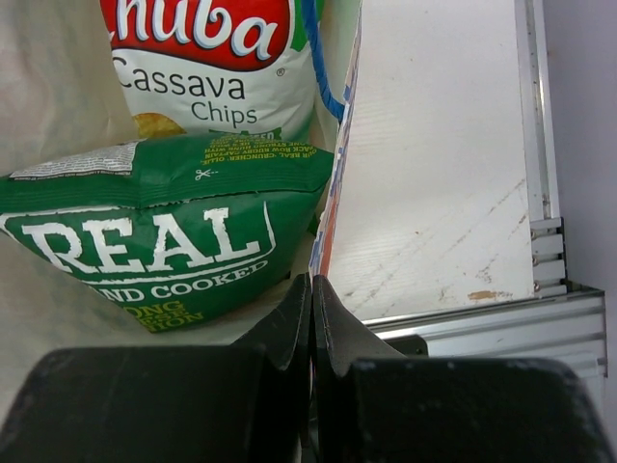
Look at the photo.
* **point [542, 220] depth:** 42.0 cm
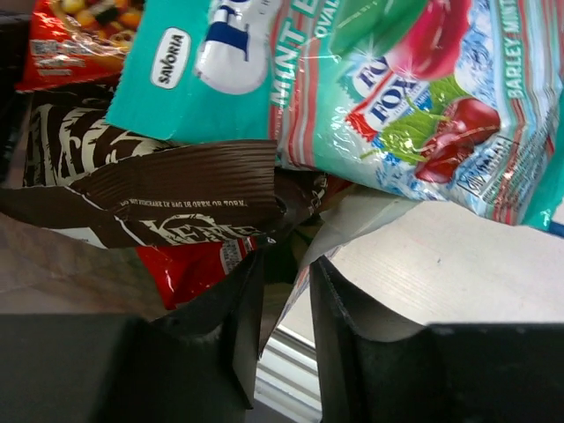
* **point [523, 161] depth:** 10.7 cm
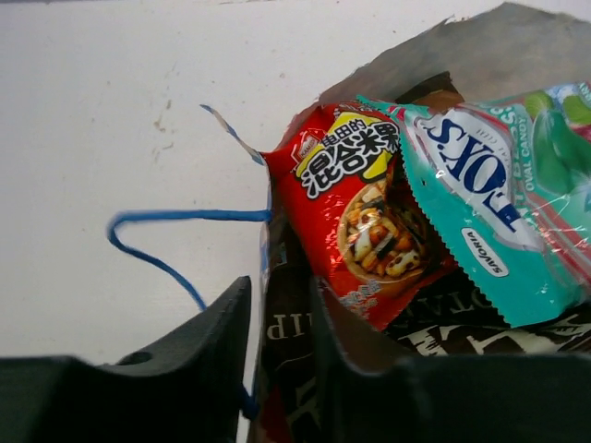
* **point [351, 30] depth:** 51.8 cm
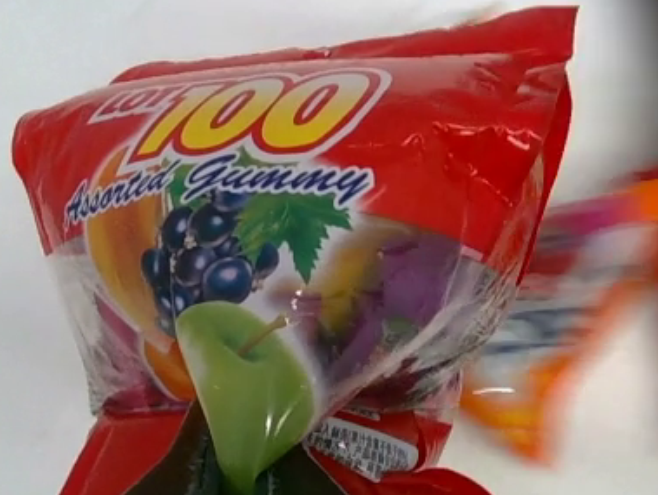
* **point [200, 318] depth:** 11.3 cm
